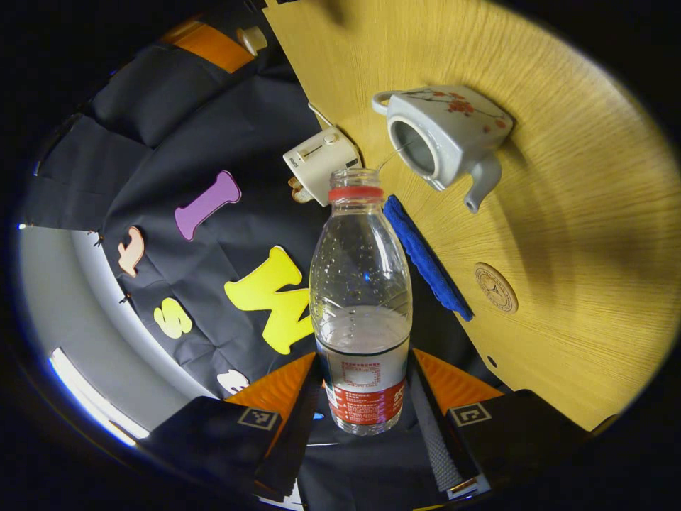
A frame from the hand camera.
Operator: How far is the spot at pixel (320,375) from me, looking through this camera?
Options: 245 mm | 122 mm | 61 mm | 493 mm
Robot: 122 mm
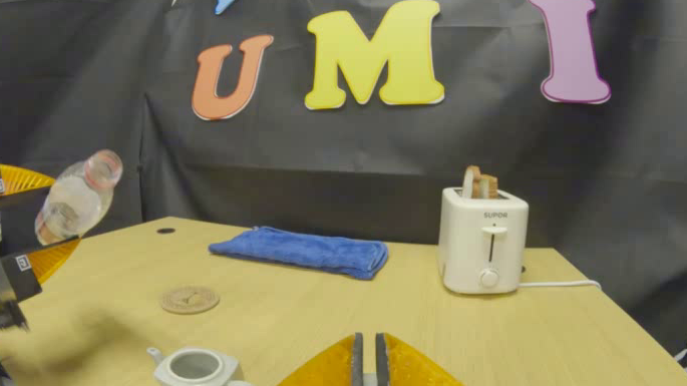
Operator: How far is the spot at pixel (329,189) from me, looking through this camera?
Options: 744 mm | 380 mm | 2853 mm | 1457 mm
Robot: 744 mm
